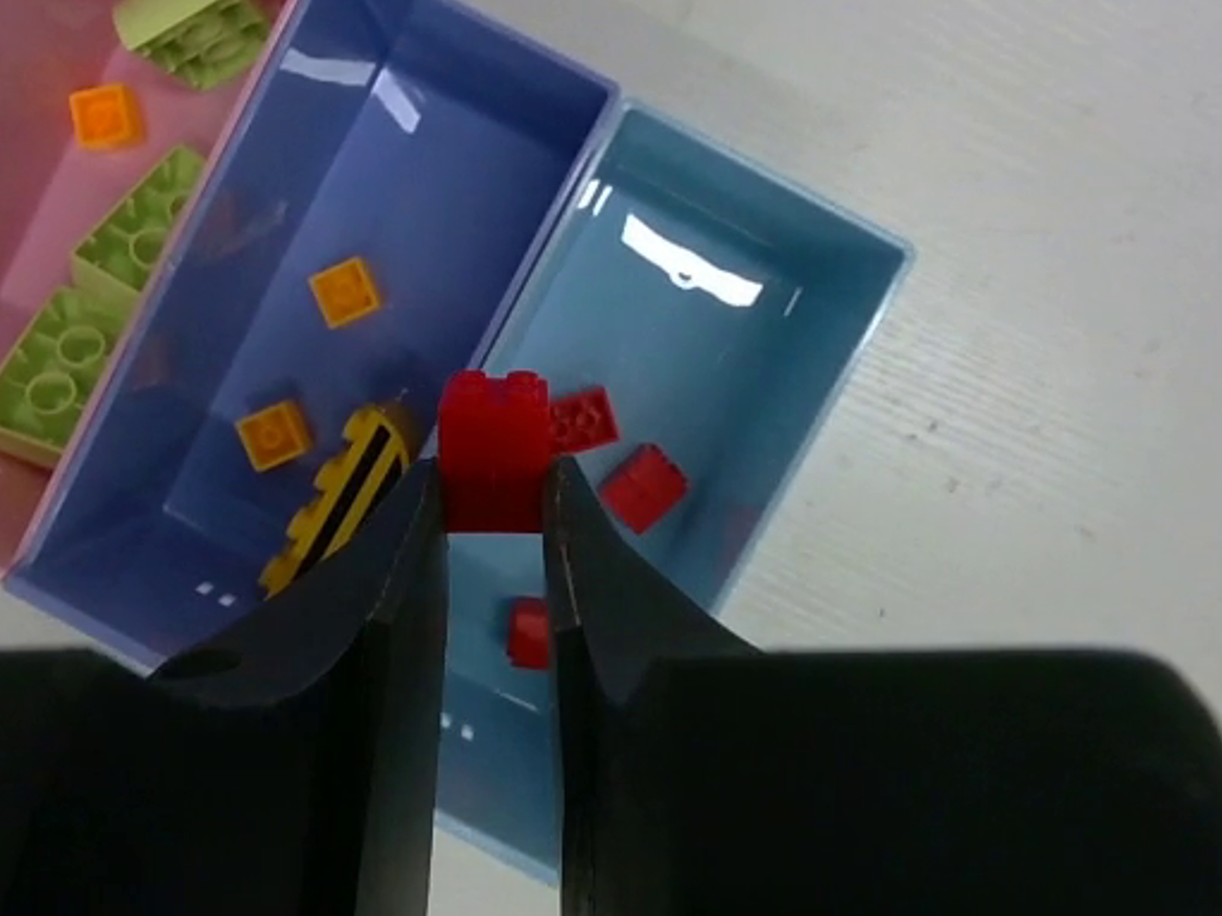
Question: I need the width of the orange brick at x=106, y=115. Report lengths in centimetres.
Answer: Close to 1.9 centimetres.

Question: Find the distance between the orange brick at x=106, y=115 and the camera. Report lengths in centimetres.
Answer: Maybe 27.2 centimetres.

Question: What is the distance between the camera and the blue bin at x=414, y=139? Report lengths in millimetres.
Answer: Around 277 millimetres.

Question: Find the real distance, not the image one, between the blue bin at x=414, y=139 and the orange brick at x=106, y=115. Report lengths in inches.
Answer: 3.5 inches or so.

